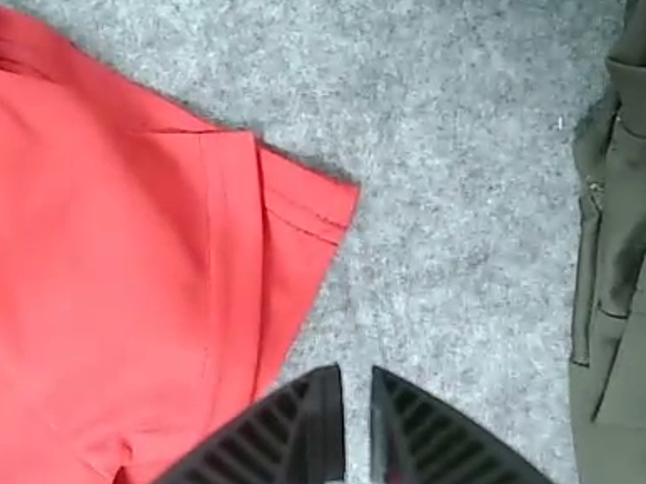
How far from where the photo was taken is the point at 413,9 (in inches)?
8.82

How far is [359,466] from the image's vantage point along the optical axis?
25.2 centimetres

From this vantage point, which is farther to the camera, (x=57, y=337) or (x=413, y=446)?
(x=57, y=337)

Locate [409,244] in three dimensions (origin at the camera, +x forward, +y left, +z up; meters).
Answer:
(0.236, -0.027, -0.001)

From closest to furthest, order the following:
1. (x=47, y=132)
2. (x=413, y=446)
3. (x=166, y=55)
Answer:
(x=413, y=446) < (x=47, y=132) < (x=166, y=55)

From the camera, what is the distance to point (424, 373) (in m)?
0.242

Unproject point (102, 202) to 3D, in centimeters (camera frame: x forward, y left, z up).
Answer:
(21.7, 6.1, 1.1)

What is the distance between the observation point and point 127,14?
240 millimetres

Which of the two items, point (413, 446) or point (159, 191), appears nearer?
point (413, 446)

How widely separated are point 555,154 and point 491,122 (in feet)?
0.071

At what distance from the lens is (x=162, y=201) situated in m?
0.225

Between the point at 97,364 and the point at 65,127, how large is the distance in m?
0.067

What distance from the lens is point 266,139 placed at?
23.7cm

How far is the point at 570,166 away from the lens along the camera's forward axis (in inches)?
8.80

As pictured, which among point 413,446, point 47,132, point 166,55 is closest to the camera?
point 413,446

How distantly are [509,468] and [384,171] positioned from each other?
0.471 feet

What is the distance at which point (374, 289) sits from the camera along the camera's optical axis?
24.1 cm

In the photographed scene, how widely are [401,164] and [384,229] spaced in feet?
0.069

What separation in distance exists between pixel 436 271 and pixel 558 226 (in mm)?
40

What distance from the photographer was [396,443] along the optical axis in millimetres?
111

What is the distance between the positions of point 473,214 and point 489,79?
4.1 centimetres

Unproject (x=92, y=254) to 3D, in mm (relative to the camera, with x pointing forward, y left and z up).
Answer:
(216, 64, -4)
